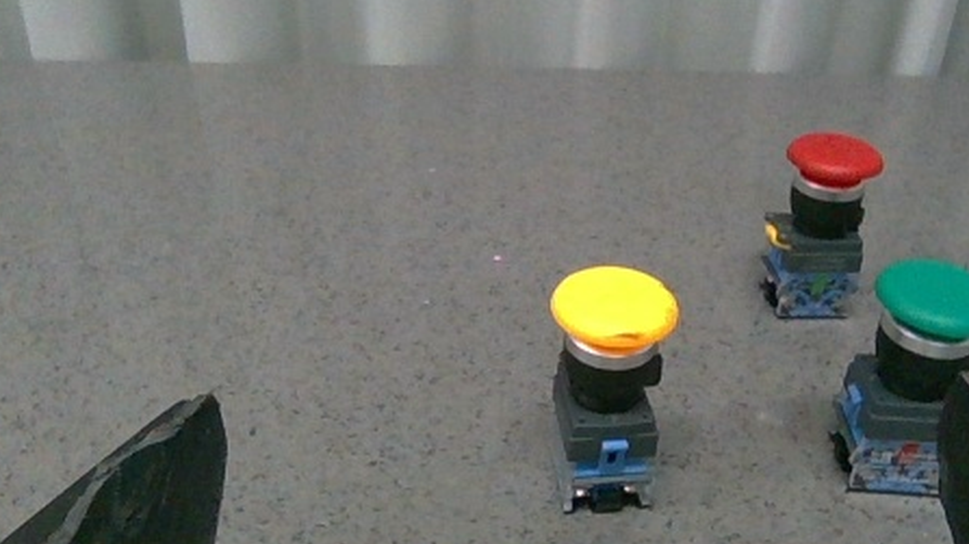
If the photo were rotated 90 degrees clockwise, would the yellow button at (614, 308) appear above or below the red button at (837, 161)?
[A] above
[B] below
A
A gripper sweeps horizontally across the image from the right edge to the left edge. Which does it pass first, the red button at (837, 161) or the yellow button at (614, 308)?
[A] the yellow button
[B] the red button
B
Judging by the camera image, is 'the gripper is not to the right of the green button at (937, 298)' false or true?
[A] true
[B] false
A
